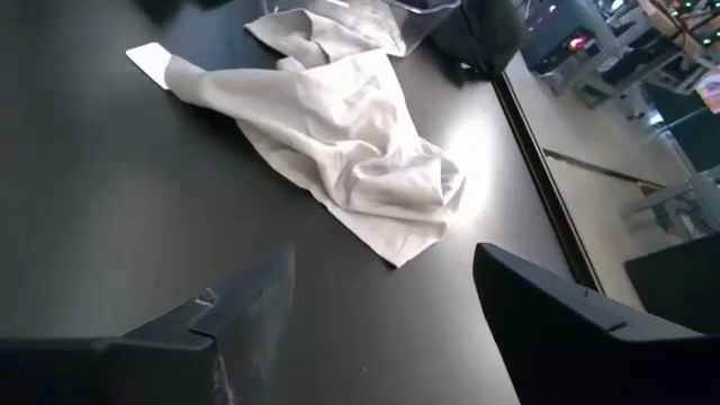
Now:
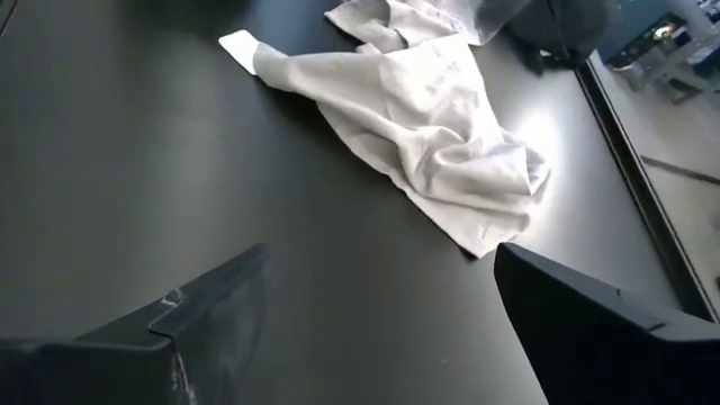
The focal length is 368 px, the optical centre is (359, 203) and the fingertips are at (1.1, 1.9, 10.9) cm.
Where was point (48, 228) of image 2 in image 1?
out of view
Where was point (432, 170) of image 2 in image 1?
[351, 183]
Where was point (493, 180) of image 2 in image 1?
[409, 192]
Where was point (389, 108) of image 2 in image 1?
[308, 124]
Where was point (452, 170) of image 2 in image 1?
[370, 183]
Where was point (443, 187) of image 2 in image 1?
[363, 199]
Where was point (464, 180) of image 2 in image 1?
[381, 193]
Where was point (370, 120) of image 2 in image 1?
[289, 137]
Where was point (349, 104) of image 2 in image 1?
[267, 120]
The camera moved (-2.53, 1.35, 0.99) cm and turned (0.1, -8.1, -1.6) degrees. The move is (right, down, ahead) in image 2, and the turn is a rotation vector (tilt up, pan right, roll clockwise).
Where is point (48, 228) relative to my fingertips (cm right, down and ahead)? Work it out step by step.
In image 1: out of view, so can't triangulate
Estimated depth ≈ 22.1 cm
Right of the camera ≈ -18.9 cm
Down from the camera ≈ 1.6 cm
From the fingertips = (right, down, depth) - fingertips = (-18.9, 1.6, 22.1) - (1.1, 1.9, 10.9) = (-20.0, -0.3, 11.2) cm
Would the fingertips close on that exact spot? no
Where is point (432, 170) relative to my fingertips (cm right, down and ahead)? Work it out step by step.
In image 1: (351, 183)
Lens distortion: small
With the camera's turn undone = (351, 183) rotated by (-0.1, 8.1, 1.6) degrees = (404, 184)
Disparity in x = 404 - 432 = -28 px
Pixels from centre = 404 - 359 = 45 px
Depth = (focal length * move right - pixels from centre * move ahead) / disparity = (368 * (-2.53) - 45 * 0.99) / (-28) = (-931.04 - 44.55) / (-28) = -975.59 / (-28) = 34.8 cm
Right of the camera = (x - centre x) * depth / focal length = (432 - 359) * 34.8 / 368 = 6.9 cm
Down from the camera = (y - centre y) * depth / focal length = (170 - 203) * 34.8 / 368 = -3.1 cm
From the fingertips = (right, down, depth) - fingertips = (6.9, -3.1, 34.8) - (1.1, 1.9, 10.9) = (5.8, -5.0, 23.9) cm
Would the fingertips close on that exact spot? no
